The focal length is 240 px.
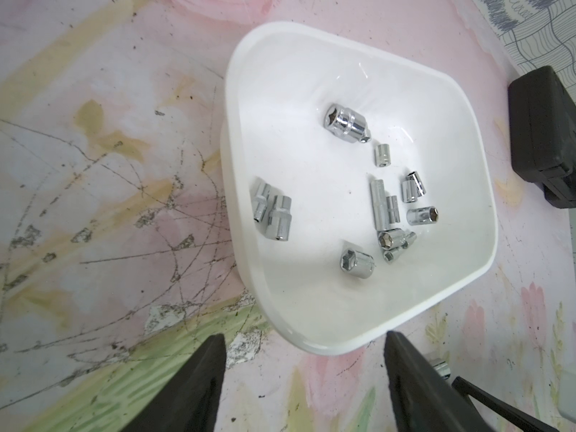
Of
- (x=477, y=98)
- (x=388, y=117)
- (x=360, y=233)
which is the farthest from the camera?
(x=477, y=98)

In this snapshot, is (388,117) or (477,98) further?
(477,98)

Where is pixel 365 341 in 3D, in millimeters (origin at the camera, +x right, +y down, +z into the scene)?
(40, 60, 122)

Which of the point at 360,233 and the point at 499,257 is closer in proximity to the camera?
the point at 360,233

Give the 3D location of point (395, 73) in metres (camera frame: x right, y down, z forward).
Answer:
(0.086, -0.107, 0.185)

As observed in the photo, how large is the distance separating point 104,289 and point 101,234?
1.07 inches

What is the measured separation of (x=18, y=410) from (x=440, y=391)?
17.4 cm

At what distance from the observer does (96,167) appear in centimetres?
14.1

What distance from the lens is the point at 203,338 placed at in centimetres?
15.4

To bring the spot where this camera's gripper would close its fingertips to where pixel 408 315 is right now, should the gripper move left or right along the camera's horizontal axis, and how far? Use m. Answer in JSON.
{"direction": "right", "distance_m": 0.066}

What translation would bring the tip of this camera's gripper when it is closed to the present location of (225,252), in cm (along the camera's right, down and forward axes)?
(-4.8, -2.6, 7.0)

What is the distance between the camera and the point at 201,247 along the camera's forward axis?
16.0 centimetres

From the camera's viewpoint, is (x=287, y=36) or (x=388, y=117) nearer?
(x=287, y=36)

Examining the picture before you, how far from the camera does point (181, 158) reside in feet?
0.528

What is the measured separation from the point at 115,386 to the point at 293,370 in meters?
0.105

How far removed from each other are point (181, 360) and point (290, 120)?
0.564 ft

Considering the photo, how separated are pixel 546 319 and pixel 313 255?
1.575ft

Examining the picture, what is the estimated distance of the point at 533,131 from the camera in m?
0.379

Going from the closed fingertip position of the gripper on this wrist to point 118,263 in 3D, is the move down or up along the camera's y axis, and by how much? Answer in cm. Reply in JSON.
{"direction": "up", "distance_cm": 2.4}

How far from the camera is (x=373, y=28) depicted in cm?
26.6

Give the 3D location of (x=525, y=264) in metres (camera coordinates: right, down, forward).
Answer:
(0.394, 0.075, 0.373)

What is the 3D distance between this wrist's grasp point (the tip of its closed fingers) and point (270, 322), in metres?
0.019

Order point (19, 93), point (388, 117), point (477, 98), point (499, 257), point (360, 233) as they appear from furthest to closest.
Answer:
point (477, 98)
point (499, 257)
point (388, 117)
point (360, 233)
point (19, 93)

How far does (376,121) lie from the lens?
240 mm

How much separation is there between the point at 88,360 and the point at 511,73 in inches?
28.69

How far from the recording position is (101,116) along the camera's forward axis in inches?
5.71

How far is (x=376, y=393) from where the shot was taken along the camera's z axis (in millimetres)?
206
